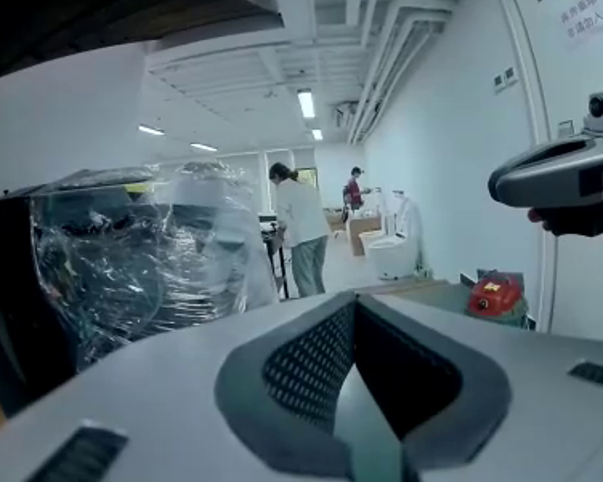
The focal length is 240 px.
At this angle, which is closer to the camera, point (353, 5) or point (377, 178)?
point (353, 5)

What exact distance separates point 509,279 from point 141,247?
140.9 centimetres

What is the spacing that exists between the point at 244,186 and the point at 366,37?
6.302ft

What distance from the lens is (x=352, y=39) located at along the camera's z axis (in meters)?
1.70

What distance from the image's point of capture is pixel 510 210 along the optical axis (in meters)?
1.12

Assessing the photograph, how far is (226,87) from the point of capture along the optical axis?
9.625 ft

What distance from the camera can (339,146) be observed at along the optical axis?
4329 mm

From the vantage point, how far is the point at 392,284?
286.2 cm

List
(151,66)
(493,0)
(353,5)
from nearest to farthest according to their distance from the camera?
(493,0) → (353,5) → (151,66)

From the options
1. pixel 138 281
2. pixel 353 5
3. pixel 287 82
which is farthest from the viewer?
pixel 287 82

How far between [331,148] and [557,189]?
181.90 inches

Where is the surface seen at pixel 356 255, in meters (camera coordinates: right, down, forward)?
(0.976, 0.278, 4.312)

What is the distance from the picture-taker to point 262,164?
4.85 metres

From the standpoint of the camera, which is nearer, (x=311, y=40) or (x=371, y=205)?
(x=311, y=40)

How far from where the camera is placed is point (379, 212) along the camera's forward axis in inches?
170.83

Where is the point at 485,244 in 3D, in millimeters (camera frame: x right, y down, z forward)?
(1338, 90, 1491)

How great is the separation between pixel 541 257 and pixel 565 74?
932mm

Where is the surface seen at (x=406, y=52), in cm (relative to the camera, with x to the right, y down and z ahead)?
(101.9, -190.7, 179.2)

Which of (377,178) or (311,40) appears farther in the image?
(377,178)

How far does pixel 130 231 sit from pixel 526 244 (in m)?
1.69

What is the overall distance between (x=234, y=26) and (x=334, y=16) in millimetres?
920

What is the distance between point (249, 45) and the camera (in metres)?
1.84

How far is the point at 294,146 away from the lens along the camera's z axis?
14.830ft
